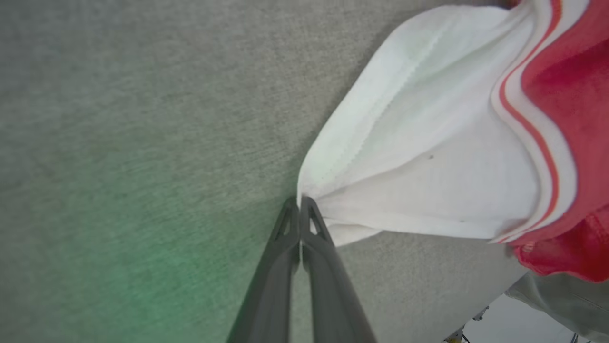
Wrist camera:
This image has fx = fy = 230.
Distance to the surface at (335, 92) exceeds distance to the surface at (141, 179) by how much? Answer in a sentence.
The surface at (335, 92) sits deeper in the scene than the surface at (141, 179), by 21 millimetres.
How far off is the surface at (42, 149) from whoever took this picture? Answer in a sentence.
Looking through the camera, the surface at (42, 149) is about 65 millimetres away.
Camera-to-surface at (130, 74) range? Answer in a sentence.
The range from the camera to the surface at (130, 74) is 69 millimetres.
Guess how far the surface at (183, 271) is from the lens. Answer in a sentence.
The surface at (183, 271) appears at a camera distance of 83 millimetres.
From where this photo was taken, how far away is the surface at (285, 34)? Answer in a sentence.
The z-distance from the camera to the surface at (285, 34) is 80 millimetres.
